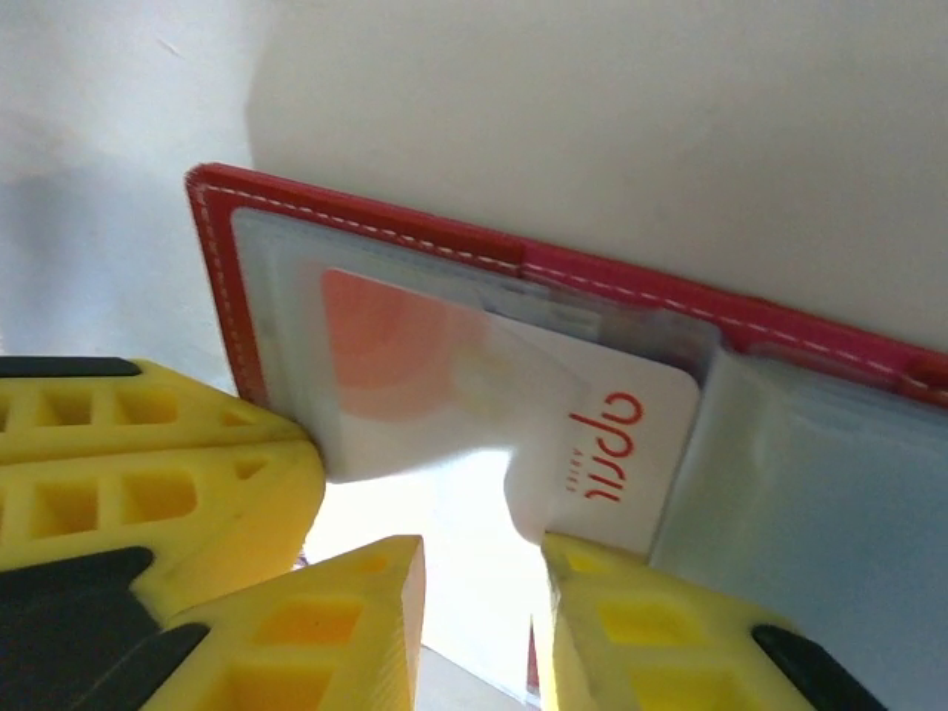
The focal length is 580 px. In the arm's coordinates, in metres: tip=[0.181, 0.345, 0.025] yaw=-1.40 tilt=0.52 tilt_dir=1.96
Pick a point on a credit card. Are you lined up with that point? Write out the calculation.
Credit card: at (615, 445)
Going straight down, the gripper lands at: (496, 537)
Gap right in the picture ~ 0.016 m
Gap up in the picture ~ 0.028 m
Picture right, in the arm's axes = (cos(yaw), sin(yaw)) = (cos(-1.40), sin(-1.40)) = (0.170, -0.985)
Picture up, in the arm's axes = (-sin(yaw), cos(yaw)) = (0.985, 0.170)
Move = gap right * picture right + gap up * picture up = 0.016 * (0.170, -0.985) + 0.028 * (0.985, 0.170) = (0.030, -0.011) m
Goal = tip + move = (0.181, 0.345) + (0.030, -0.011) = (0.211, 0.334) m
Distance to move = sqrt(0.030**2 + (-0.011)**2) = 0.032 m
Lined up (within 0.02 m)? 0.032 >= 0.02, so no
